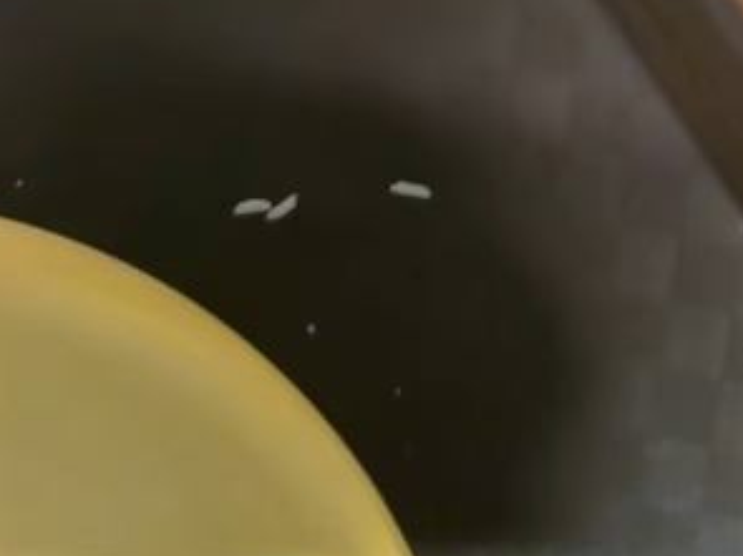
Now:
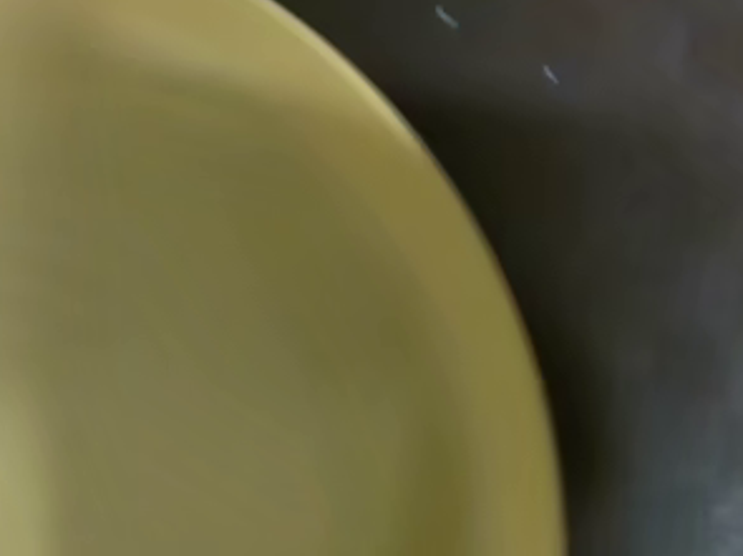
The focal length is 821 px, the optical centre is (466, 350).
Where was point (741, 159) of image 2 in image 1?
[559, 475]
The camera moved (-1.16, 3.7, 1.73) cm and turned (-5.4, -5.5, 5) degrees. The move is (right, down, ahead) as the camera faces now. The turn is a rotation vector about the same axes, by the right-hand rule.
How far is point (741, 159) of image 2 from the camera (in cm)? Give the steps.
Same point in image 1: (559, 475)
Lens distortion: small
Without the rotation = (559, 475) rotated by (5.4, 5.5, -5) degrees = (646, 386)
Shift in y = 386 - 159 = 227 px
Pixels from centre = 386 - 350 = 36 px
Depth = (focal length · move down - pixels from centre · move ahead) / shift = (821 · 3.7 - 36 · 1.73) / 227 = (3037.7 - 62.28) / 227 = 2975.42 / 227 = 13.1 cm
